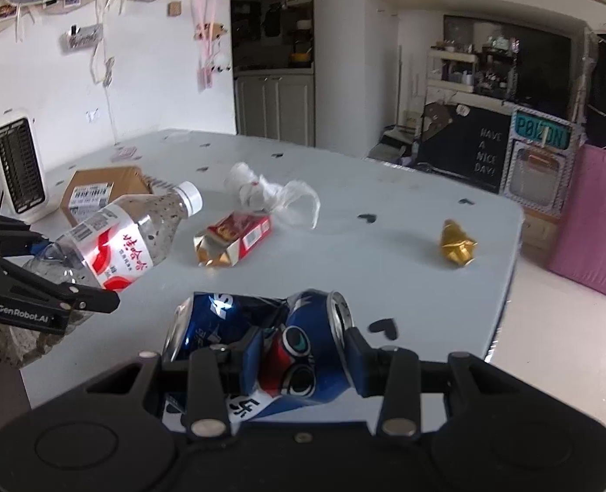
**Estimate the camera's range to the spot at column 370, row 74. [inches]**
78.9in

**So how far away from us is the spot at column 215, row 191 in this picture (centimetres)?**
53.8cm

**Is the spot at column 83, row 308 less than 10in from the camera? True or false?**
True

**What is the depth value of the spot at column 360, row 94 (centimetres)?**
204.6cm

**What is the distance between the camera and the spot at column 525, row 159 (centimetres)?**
151.6cm

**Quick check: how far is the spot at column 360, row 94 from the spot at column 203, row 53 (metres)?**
1.234m

